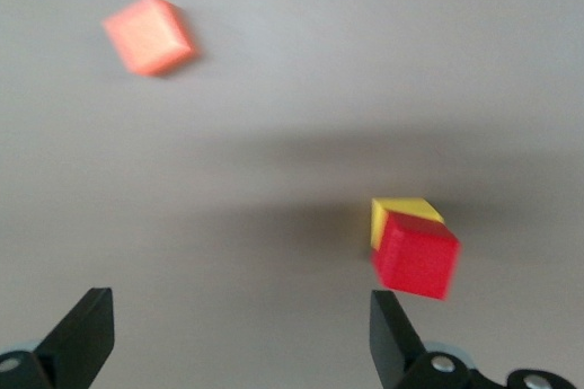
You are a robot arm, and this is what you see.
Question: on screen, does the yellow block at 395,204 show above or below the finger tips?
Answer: above

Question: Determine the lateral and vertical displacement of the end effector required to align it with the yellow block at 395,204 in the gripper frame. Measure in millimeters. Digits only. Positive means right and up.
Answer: 124, -23

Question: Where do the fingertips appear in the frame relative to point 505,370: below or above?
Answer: above

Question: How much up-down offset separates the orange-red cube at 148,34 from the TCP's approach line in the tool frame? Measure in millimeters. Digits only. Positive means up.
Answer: 128

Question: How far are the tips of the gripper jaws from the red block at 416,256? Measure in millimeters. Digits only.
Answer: 193

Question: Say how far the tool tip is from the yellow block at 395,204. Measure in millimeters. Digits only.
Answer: 268

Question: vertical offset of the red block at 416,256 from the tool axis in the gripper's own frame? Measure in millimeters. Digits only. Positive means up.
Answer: -40

